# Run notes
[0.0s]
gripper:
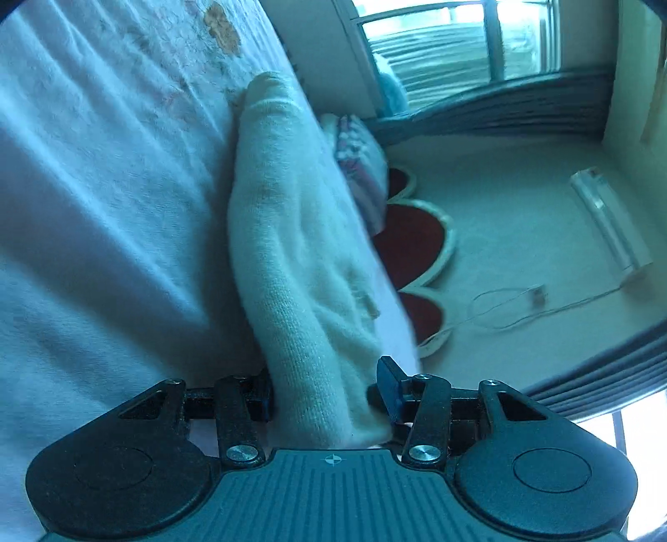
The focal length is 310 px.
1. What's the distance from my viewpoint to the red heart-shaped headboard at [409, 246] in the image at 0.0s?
1.84 metres
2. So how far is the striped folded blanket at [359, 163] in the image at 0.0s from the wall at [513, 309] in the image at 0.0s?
1.14 metres
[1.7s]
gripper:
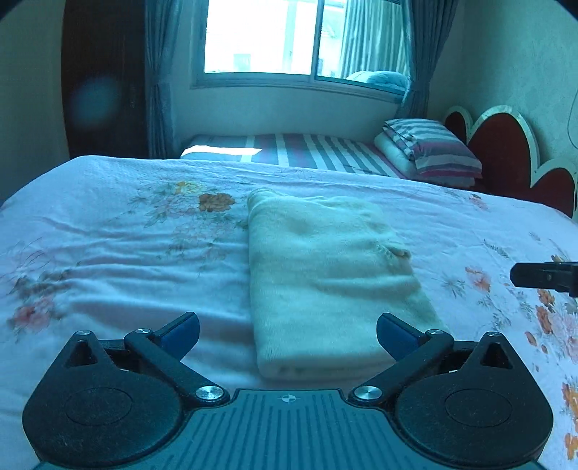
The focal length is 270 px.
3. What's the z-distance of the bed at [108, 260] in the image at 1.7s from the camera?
0.29 metres
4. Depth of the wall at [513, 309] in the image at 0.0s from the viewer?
1.52 metres
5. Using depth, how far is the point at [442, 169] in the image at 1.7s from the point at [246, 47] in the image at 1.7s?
1.59 metres
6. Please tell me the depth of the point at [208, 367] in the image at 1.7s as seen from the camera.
0.21 metres
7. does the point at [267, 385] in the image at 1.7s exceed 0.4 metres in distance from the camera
no
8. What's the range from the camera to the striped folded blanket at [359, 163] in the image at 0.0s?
1.47 metres
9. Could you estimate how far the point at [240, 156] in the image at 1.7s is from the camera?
1.45 metres
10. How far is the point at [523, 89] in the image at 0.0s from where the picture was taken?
1.51 metres
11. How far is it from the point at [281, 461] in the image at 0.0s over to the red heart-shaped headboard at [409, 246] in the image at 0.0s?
1.87 metres
